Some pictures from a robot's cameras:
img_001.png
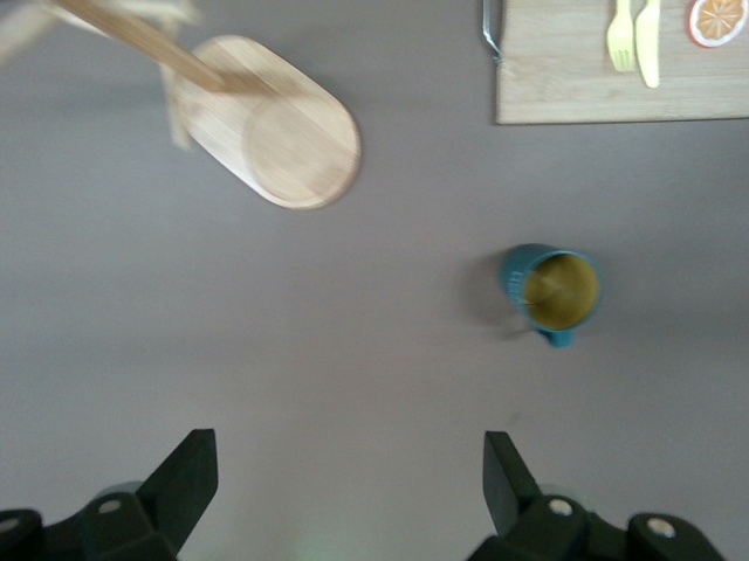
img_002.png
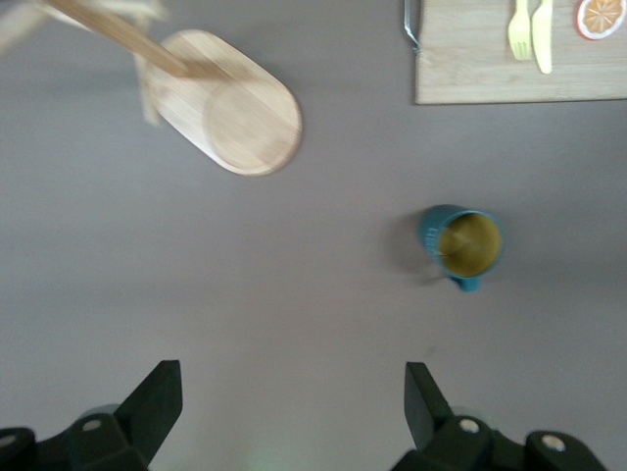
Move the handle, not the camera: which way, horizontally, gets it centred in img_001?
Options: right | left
right
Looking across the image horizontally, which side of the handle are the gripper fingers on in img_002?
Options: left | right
right
